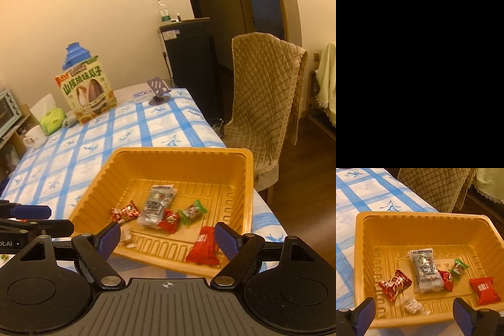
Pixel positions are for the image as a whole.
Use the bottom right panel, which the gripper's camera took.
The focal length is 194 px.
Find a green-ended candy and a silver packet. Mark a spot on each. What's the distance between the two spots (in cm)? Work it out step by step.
Green-ended candy: pixel (458, 269), depth: about 35.5 cm
Silver packet: pixel (426, 270), depth: about 32.6 cm
Offset in the image plane: about 6.3 cm
Depth offset = 35.5 - 32.6 = 2.9 cm
Distance = sqrt(offset in the image plane^2 + depth offset^2) = sqrt(6.3^2 + 2.9^2) = 6.9 cm
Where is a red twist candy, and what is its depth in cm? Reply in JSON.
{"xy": [395, 284], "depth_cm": 30.3}
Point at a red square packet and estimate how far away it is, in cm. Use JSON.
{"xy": [484, 291], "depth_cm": 31.4}
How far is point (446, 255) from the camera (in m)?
0.393
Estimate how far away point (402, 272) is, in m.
0.325
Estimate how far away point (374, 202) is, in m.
0.478
